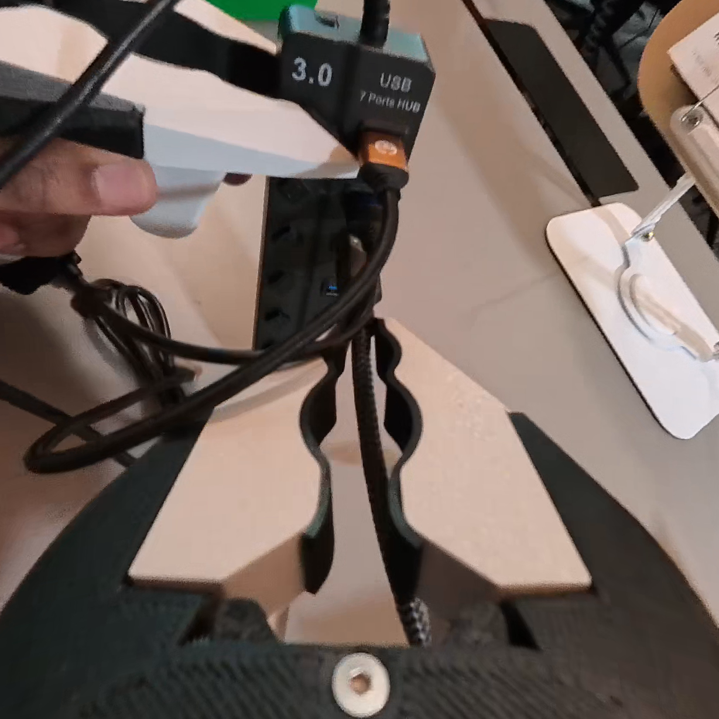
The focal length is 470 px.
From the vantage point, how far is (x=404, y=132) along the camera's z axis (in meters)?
0.149

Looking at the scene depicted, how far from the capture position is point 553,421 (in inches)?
13.62

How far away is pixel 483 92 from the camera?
0.481 meters

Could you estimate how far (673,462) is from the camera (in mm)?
384

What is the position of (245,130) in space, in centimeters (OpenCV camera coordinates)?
(-3.1, -6.3, 13.0)

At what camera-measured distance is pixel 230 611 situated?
0.197 feet

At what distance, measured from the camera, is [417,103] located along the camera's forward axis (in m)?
0.143

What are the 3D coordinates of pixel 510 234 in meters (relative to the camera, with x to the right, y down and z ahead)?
(0.133, -0.109, 0.411)

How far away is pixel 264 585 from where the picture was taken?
0.219 ft

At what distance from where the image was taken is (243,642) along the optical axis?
0.057 meters

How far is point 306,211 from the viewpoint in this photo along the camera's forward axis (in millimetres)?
169

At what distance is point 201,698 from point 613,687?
0.045m

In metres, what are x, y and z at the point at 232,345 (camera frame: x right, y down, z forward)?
(-0.071, -0.008, 0.266)
